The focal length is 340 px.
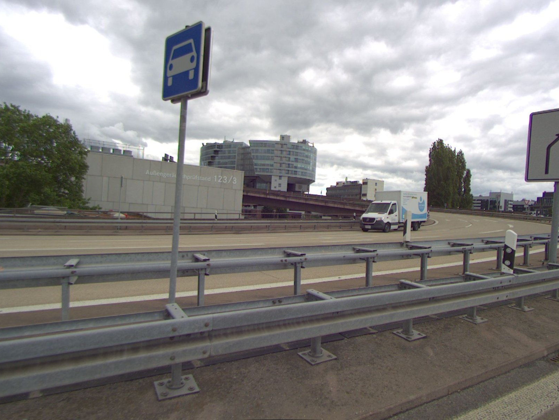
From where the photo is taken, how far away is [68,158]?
4589cm

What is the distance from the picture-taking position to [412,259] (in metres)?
8.74

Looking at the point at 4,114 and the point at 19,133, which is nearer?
the point at 4,114

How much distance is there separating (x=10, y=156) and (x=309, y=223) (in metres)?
38.9

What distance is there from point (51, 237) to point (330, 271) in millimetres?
12265

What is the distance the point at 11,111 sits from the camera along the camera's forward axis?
44.9 meters

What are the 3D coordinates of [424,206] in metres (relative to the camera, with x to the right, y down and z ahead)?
(11.81, -0.28, 27.79)

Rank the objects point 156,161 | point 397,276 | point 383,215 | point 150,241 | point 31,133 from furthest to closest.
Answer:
1. point 156,161
2. point 31,133
3. point 383,215
4. point 150,241
5. point 397,276

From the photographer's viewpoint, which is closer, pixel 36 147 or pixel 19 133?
pixel 36 147

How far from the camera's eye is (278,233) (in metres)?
18.3

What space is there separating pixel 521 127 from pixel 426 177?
7382cm

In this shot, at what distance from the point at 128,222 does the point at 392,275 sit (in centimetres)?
1616

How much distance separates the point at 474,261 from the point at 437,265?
4.25 ft

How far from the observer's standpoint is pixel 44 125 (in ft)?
138

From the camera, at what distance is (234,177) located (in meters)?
74.7

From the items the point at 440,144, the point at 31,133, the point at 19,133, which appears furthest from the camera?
the point at 440,144

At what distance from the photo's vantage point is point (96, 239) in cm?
1288

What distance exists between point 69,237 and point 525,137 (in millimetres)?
15381

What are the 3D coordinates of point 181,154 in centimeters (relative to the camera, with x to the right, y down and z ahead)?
(-94, -51, 332)

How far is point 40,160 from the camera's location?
44.5 meters

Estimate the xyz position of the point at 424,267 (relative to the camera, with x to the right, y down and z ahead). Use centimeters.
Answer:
(301, 114, 706)

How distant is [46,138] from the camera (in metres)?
43.2

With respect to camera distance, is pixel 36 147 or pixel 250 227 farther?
pixel 36 147
